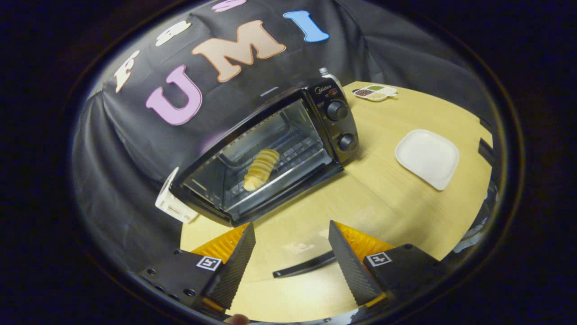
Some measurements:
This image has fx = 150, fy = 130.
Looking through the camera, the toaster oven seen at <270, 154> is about 29 centimeters away.
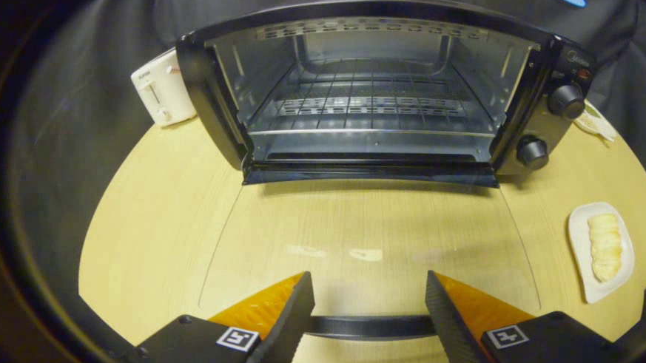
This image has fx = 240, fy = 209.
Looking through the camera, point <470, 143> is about 23 centimeters away.
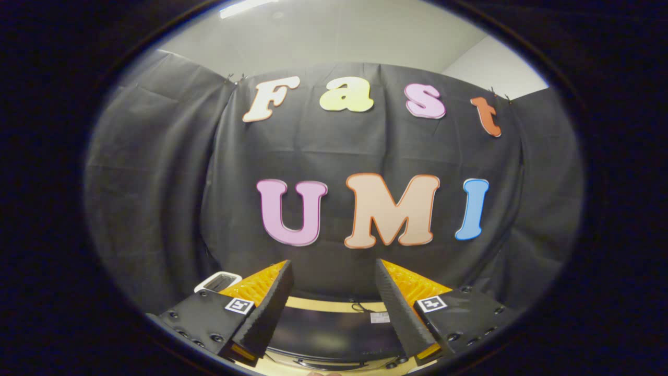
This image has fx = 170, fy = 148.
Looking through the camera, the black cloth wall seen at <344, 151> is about 64 centimeters away.
